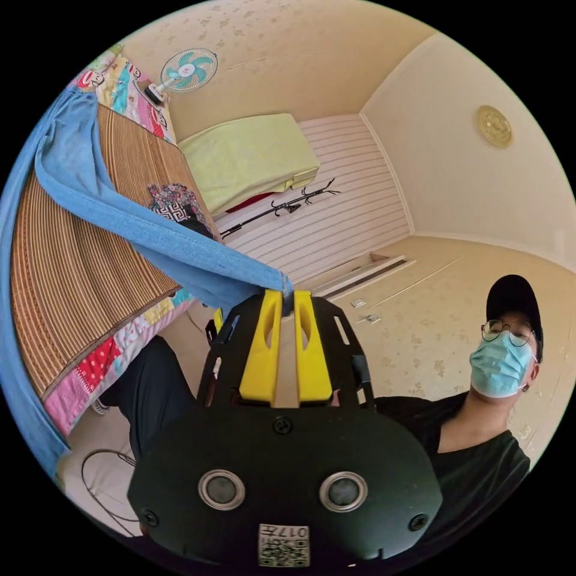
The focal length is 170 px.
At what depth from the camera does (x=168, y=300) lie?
0.509 meters

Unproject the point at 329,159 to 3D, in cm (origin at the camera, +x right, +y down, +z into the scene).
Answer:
(54.7, -183.9, 182.8)

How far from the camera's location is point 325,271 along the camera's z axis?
2402mm

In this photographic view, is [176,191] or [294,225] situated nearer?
[176,191]

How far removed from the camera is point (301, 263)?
2372mm

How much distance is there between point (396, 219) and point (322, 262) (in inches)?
56.40

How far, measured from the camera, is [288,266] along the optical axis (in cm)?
237.9

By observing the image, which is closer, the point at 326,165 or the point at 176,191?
the point at 176,191

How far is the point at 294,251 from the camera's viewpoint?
90.09 inches

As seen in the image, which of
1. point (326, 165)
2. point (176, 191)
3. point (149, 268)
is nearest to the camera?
point (149, 268)

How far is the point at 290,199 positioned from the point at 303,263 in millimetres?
900

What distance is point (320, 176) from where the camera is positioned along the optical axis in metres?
1.915

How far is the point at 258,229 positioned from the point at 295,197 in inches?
25.39

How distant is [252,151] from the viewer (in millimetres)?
1398

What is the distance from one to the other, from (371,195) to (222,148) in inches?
80.59

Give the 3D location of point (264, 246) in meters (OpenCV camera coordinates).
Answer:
(-0.346, -0.650, 2.221)

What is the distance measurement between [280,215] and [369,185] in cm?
140.6

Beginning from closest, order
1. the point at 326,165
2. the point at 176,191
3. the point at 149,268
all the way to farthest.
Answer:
the point at 149,268 → the point at 176,191 → the point at 326,165

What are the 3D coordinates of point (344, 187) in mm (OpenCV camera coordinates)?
(753, -1472, 1986)

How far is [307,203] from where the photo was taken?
2.039 m

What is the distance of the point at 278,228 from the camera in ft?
7.027

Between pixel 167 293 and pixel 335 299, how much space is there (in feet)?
5.006

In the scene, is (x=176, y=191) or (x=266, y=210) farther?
(x=266, y=210)
